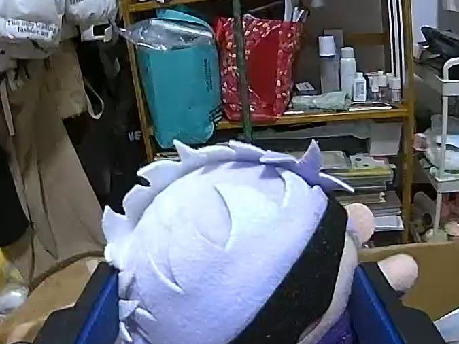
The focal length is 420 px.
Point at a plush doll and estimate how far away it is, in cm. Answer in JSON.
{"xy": [234, 255], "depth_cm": 9.6}
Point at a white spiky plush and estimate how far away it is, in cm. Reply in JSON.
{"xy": [200, 243], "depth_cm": 9.7}
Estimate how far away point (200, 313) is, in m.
0.10
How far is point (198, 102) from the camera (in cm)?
100.2
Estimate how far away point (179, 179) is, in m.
0.11
